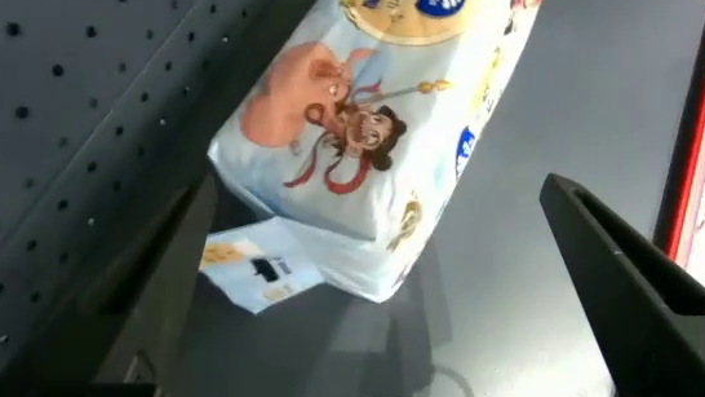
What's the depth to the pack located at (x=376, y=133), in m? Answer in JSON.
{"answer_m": 0.154}
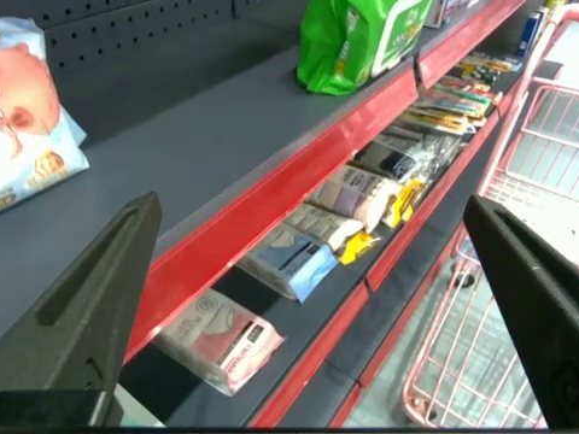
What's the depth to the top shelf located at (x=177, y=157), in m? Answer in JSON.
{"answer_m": 0.334}
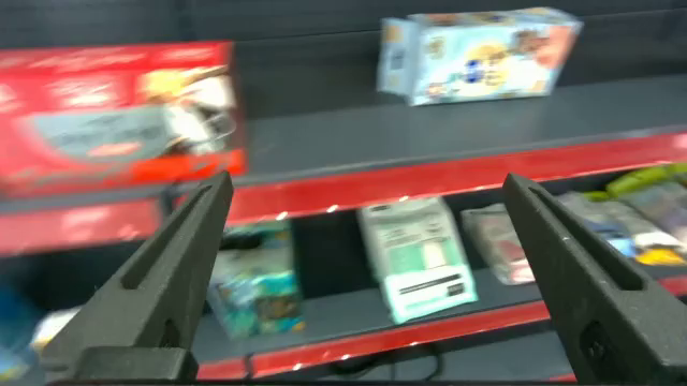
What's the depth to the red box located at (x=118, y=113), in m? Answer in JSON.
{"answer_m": 0.324}
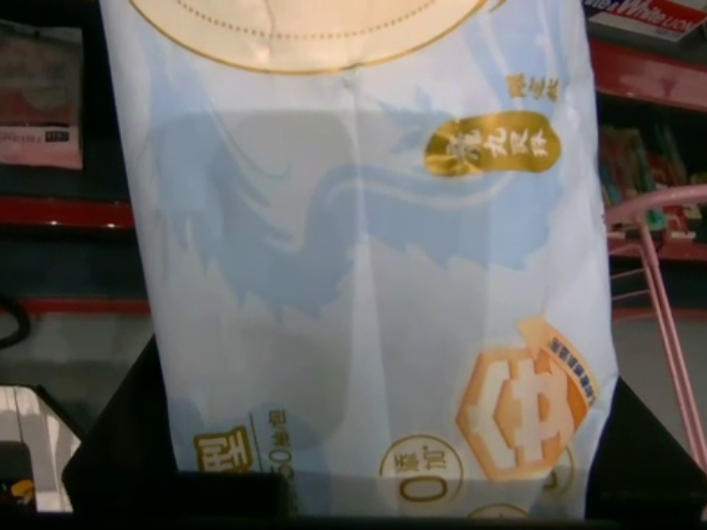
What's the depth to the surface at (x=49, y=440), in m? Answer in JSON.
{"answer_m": 0.767}
